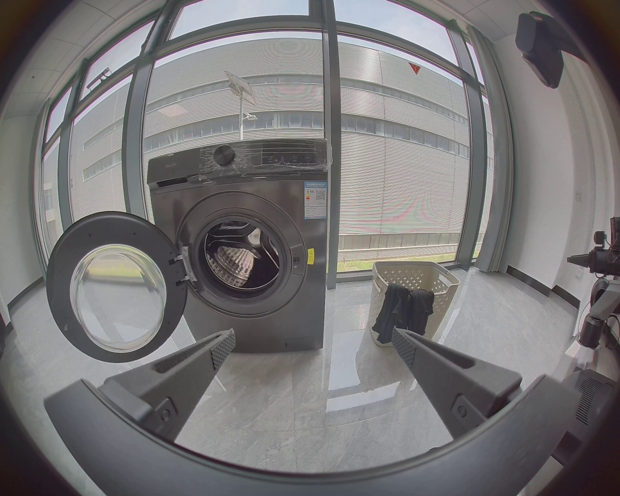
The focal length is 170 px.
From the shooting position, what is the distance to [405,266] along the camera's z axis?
0.797 meters

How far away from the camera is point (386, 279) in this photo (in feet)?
2.712

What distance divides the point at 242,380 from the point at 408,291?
74.3 centimetres

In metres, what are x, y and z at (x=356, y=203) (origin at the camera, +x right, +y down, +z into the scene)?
(0.334, -0.315, 1.157)

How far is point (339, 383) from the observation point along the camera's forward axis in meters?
0.544

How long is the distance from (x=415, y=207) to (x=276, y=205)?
1.241 metres

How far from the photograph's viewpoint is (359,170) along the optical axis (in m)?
1.073

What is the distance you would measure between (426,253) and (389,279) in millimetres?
899

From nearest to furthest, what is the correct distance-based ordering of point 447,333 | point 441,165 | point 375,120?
point 447,333 → point 375,120 → point 441,165

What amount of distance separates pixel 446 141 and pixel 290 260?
5.464 ft

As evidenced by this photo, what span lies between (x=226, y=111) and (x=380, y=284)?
1.376 metres

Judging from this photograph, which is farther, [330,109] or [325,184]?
[330,109]

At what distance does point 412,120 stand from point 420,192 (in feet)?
1.919

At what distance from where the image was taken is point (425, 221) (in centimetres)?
127.4

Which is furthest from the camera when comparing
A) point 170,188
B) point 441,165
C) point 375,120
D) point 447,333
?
point 441,165

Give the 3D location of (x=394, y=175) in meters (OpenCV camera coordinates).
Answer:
(0.638, -0.541, 1.112)

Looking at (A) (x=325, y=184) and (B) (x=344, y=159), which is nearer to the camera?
(A) (x=325, y=184)

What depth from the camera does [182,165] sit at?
0.394 metres

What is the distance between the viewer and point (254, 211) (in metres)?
0.478

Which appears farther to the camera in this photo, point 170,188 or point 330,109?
point 330,109

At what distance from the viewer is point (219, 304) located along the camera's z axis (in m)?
0.569

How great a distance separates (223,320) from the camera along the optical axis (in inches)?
23.18

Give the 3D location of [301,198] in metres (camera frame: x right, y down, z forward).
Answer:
(-0.023, -0.143, 0.474)
